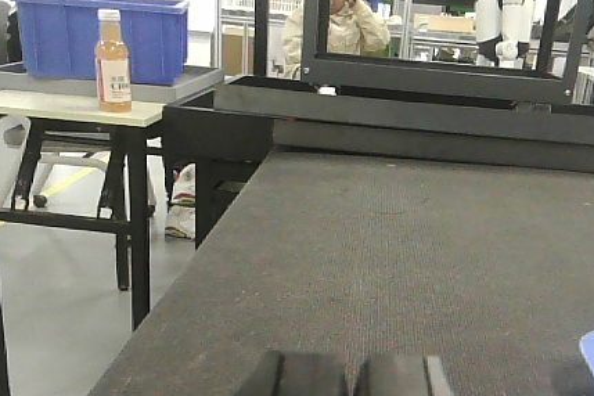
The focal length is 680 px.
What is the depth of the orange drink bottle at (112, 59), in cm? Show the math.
Actual size ~ 18.1 cm
Edge pixels: (110, 9), (115, 110)
Size in pixels = sqrt((115 - 110)**2 + (110 - 9)**2) = 101 px
Depth = focal length * actual size / size in pixels = 680 * 18.1 / 101 = 121.9 cm
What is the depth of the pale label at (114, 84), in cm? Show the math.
Actual size ~ 7.5 cm
Edge pixels: (112, 60), (116, 101)
Size in pixels = sqrt((116 - 112)**2 + (101 - 60)**2) = 41 px
Depth = focal length * actual size / size in pixels = 680 * 7.5 / 41 = 124.4 cm
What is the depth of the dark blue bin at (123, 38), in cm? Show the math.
Actual size ~ 32.5 cm
Edge pixels: (22, 32), (187, 42)
Size in pixels = sqrt((187 - 22)**2 + (42 - 32)**2) = 165 px
Depth = focal length * actual size / size in pixels = 680 * 32.5 / 165 = 133.9 cm
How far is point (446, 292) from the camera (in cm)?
55.4
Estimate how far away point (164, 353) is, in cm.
42.7
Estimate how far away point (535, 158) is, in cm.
100.6
